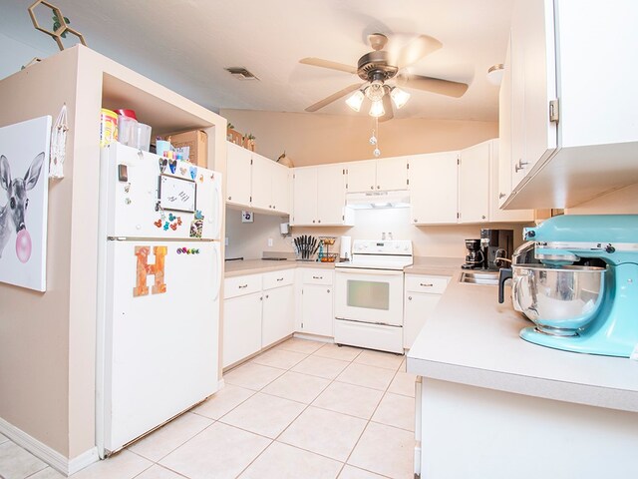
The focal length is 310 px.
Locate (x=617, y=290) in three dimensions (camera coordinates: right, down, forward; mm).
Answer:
(766, 132, 798)

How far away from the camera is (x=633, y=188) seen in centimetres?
111

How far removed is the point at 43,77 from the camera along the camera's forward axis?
162cm

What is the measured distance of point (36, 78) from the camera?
1.66 m

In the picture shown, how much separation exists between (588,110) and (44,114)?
2.24m

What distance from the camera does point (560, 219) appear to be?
0.94 m

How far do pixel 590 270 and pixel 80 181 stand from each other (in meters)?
2.02

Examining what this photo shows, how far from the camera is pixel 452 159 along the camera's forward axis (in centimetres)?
315

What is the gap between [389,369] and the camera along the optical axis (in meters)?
2.74

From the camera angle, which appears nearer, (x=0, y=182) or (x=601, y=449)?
(x=601, y=449)

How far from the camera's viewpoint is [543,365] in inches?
27.9

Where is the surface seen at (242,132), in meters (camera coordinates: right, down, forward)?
(-1.09, -1.52, 4.42)

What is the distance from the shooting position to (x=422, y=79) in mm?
2102

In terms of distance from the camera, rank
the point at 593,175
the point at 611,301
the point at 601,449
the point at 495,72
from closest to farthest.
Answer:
the point at 601,449 < the point at 611,301 < the point at 593,175 < the point at 495,72

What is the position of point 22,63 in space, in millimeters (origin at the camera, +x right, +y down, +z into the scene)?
(-2820, -1673, 2955)

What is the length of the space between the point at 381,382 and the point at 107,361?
1.89 metres

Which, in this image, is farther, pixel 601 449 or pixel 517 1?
pixel 517 1

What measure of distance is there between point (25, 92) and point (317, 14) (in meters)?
1.77

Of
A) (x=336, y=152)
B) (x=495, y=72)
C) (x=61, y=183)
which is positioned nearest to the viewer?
(x=61, y=183)

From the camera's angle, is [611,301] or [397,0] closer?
[611,301]

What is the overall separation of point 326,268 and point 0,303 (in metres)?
2.52

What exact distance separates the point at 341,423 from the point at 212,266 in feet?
4.27

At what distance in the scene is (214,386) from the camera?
2.17 metres
